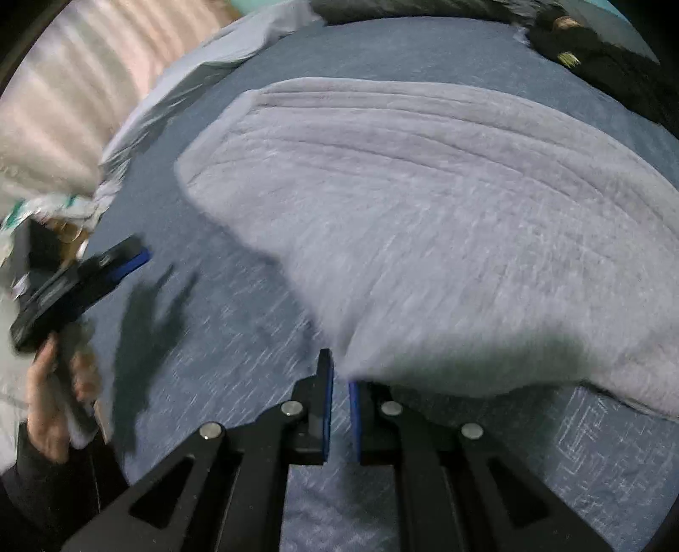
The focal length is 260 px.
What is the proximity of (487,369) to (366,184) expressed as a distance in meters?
0.122

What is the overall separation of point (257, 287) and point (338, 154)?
0.118 metres

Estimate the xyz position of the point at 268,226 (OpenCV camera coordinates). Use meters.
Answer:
(-0.045, -0.042, 0.163)

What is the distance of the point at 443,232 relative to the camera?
118 millimetres

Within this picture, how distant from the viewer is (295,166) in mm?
177

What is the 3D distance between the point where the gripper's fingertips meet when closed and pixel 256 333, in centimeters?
8.3

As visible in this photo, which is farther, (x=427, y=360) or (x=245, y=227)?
(x=245, y=227)

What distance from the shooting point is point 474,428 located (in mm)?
62

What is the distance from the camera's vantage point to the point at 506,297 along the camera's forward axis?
93 mm

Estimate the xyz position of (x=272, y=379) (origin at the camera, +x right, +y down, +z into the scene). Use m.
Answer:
(-0.045, 0.060, 0.168)

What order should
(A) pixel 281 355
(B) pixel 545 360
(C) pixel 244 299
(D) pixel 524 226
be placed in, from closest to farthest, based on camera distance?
1. (B) pixel 545 360
2. (D) pixel 524 226
3. (A) pixel 281 355
4. (C) pixel 244 299

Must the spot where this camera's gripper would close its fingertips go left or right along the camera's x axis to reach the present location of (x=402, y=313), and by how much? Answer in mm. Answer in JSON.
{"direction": "right", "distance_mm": 25}

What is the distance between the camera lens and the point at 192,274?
0.760ft

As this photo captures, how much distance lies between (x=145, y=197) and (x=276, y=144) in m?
0.338

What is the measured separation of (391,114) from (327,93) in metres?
0.086

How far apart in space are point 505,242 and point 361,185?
9.0 cm

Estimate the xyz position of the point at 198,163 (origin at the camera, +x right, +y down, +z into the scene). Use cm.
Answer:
(-16.1, -14.7, 24.5)

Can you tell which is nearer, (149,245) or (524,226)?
(524,226)

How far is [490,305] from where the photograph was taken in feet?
0.306

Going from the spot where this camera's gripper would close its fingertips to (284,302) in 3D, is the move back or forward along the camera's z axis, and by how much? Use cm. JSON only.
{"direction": "forward", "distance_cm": 5.7}

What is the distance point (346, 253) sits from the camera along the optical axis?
0.127 meters

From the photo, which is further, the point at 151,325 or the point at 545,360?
the point at 151,325

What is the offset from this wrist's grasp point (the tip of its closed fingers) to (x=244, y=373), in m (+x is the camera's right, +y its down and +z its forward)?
(-0.070, 0.023, 0.047)

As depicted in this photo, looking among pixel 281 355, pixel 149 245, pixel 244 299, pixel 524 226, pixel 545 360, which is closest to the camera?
pixel 545 360

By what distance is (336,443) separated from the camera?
137mm

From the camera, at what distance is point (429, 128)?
0.147 m

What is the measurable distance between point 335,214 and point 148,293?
0.244m
